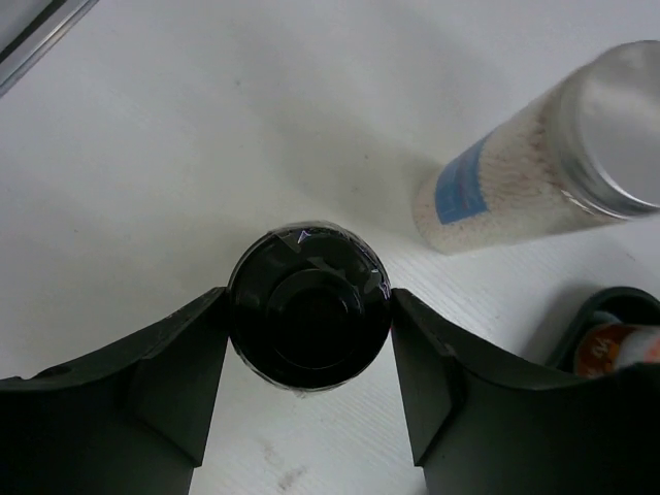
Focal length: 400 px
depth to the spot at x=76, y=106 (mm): 251
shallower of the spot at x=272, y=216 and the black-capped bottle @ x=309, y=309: black-capped bottle @ x=309, y=309
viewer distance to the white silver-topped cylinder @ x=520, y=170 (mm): 156
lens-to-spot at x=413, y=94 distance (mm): 282
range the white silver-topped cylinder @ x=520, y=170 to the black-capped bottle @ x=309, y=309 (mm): 99
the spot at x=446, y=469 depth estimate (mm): 81
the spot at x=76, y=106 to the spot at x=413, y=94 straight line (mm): 222
